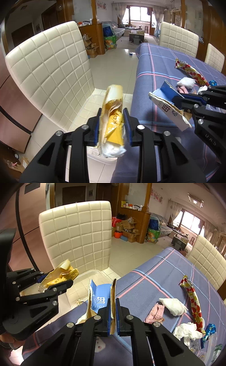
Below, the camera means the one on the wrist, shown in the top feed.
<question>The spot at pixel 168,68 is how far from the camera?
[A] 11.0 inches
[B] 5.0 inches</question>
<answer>A</answer>
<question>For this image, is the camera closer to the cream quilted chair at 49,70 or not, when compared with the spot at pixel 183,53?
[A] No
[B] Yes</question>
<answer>B</answer>
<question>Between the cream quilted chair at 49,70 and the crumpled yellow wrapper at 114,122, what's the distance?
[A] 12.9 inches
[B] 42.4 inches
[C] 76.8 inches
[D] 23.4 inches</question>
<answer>A</answer>
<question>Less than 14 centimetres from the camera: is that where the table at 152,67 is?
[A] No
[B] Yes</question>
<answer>A</answer>
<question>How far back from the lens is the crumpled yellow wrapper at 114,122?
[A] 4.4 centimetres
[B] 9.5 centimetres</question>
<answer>B</answer>
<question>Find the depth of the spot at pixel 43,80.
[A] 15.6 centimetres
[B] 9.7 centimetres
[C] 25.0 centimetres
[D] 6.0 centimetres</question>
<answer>C</answer>
